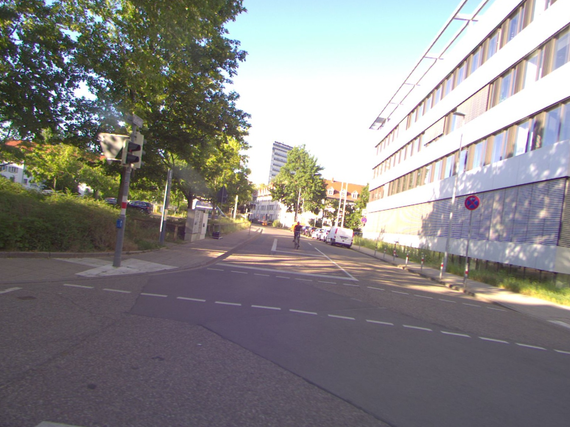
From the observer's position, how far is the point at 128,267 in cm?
888

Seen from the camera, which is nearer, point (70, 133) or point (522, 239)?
point (70, 133)

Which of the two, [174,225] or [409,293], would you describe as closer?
[409,293]

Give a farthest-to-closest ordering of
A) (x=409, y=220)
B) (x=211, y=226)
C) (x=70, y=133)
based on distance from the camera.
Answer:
(x=409, y=220)
(x=211, y=226)
(x=70, y=133)

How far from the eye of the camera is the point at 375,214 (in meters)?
56.9

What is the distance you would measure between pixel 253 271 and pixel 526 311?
820 centimetres

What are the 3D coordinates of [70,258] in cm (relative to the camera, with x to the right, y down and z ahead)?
(-515, 104, 859)

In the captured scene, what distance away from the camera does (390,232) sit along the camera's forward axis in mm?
46745

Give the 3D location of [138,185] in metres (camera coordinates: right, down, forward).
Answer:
(-6.99, -1.27, 17.24)

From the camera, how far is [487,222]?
77.5ft

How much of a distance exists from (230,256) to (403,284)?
6.67 meters

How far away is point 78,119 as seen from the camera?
17388 millimetres

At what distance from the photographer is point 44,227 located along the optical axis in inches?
327

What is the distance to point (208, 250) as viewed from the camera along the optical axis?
587 inches

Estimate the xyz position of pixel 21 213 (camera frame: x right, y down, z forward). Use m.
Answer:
(-6.19, 0.01, 8.39)

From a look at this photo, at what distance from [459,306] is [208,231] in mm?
16092

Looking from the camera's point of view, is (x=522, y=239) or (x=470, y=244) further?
(x=470, y=244)

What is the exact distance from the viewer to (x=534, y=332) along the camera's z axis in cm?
800

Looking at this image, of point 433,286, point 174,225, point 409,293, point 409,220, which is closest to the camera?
point 409,293

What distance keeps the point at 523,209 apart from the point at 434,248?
38.2ft

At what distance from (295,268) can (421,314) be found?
237 inches

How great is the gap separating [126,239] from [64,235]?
7.60ft

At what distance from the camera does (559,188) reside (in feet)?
58.0
